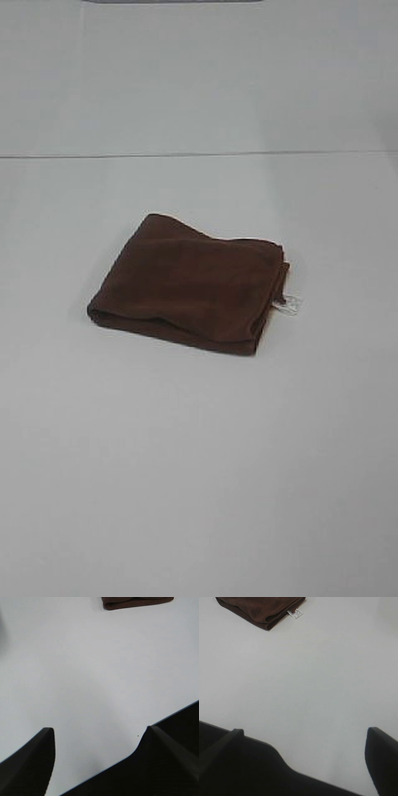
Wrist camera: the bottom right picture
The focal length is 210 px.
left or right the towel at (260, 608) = Left
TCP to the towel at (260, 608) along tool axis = 0.419 meters
